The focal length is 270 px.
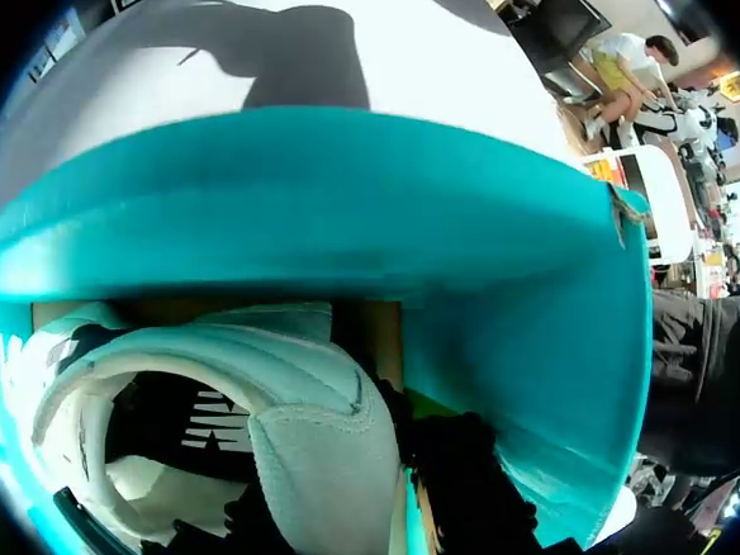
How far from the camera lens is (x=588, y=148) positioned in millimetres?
1370

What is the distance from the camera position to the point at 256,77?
6.41 inches

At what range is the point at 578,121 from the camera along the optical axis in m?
1.406

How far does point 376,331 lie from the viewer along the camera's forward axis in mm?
156

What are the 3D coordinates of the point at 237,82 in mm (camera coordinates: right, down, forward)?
(-112, -163, 159)

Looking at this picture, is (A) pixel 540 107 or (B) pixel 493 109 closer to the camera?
(B) pixel 493 109

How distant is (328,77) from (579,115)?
2312 millimetres

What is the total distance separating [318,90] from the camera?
172 millimetres

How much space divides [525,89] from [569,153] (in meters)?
0.098

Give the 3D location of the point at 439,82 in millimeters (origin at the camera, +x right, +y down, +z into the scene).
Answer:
(62, -184, 198)

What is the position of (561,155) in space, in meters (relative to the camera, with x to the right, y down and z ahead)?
(0.216, -0.143, 0.224)

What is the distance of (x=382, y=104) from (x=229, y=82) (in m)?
0.132

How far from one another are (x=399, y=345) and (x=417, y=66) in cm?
24.9

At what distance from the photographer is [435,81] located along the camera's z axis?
19.7cm

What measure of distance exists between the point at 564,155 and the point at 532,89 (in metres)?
0.104

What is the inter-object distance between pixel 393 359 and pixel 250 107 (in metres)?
0.209

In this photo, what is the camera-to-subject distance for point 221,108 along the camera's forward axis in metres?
0.155

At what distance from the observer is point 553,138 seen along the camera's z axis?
0.739ft

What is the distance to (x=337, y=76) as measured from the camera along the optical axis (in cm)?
17.7
